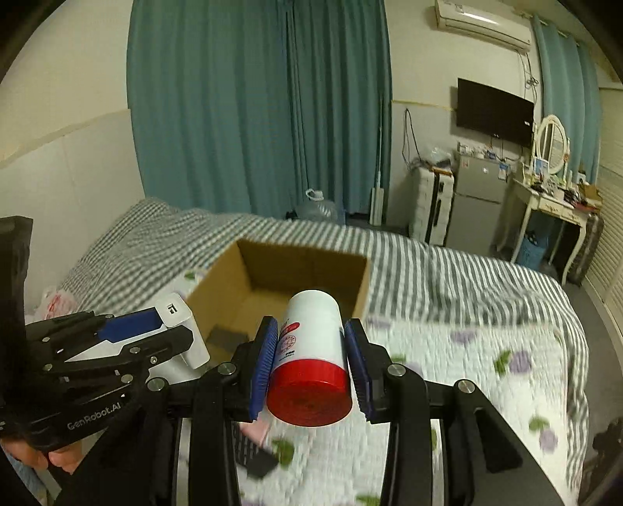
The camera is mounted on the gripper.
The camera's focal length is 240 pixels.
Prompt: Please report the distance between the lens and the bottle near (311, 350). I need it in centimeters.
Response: 9.3

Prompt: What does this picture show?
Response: A black robotic gripper holds a red and white cylindrical container above a bed in a bedroom.

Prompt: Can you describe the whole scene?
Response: In a bedroom, a black gripper grasps a small container over a bed with striped and floral bedding, where an open box also sits. Behind the bed are teal curtains, a white suitcase, a small grey fridge and a white dressing table with an oval mirror. A television and an air conditioner are mounted on the far wall.

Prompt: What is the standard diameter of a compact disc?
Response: A standard compact disc is 12 centimetres in diameter.

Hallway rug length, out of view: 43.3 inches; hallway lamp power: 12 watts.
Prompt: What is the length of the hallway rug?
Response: The hallway rug is 43.3 inches long.

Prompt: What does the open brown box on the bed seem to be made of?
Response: It seems to be made of cardboard.

